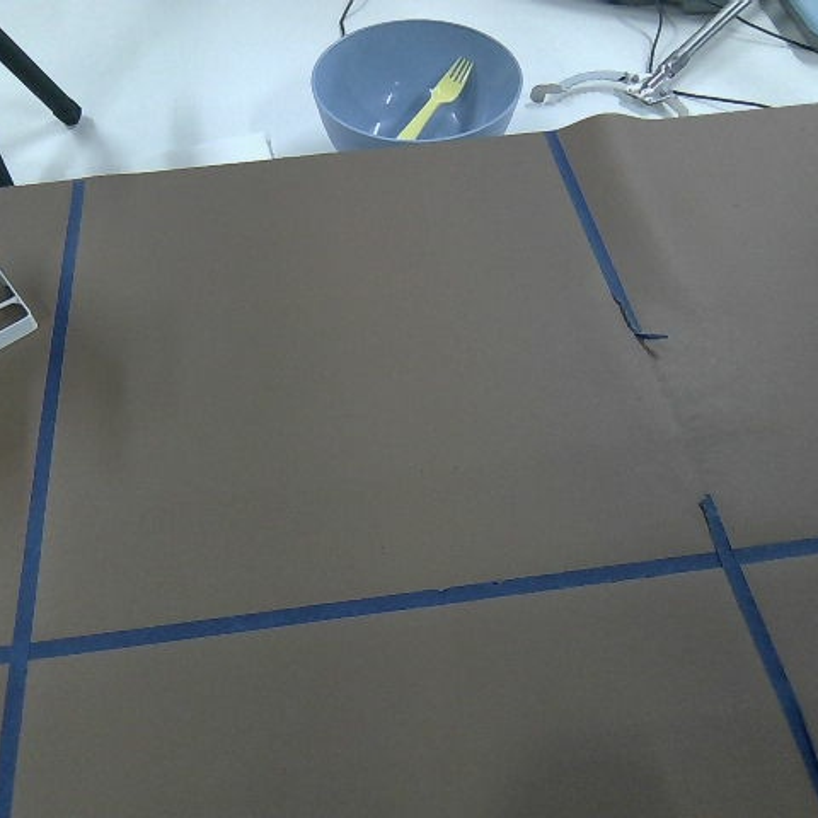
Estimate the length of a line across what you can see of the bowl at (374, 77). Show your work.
True size ≈ 19.5 cm
Edge pixels: (312, 91), (521, 71)
Apparent size = √((521 - 312)² + (91 - 71)²) = 210 px
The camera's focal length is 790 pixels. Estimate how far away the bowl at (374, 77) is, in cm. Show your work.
Depth = focal length × true size / apparent size = 790 × 19.5 / 210 = 73.4 cm
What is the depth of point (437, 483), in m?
0.486
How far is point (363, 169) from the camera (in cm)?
65.1
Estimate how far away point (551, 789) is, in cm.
38.8
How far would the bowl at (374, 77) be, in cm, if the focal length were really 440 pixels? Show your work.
Depth = focal length × true size / apparent size = 440 × 19.5 / 210 = 40.9 cm
